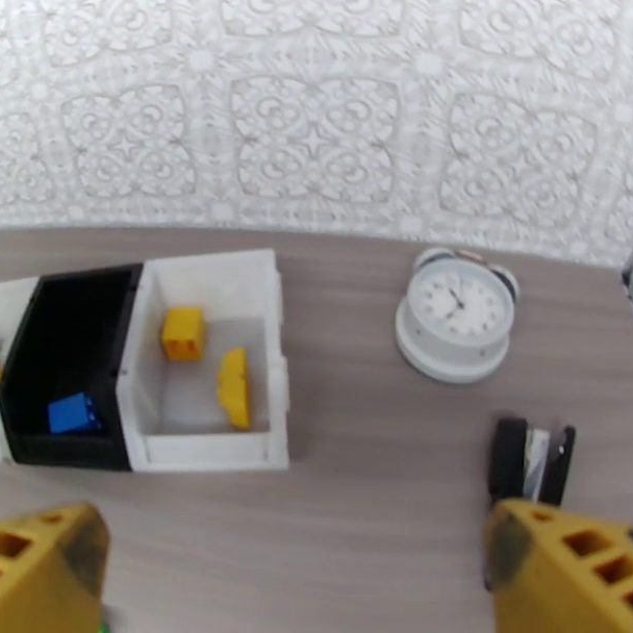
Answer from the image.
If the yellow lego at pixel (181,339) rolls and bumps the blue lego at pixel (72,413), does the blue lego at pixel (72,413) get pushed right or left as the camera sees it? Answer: left
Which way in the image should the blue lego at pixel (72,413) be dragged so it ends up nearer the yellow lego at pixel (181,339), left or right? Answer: right
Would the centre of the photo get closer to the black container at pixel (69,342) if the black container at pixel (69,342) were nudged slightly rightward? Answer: yes
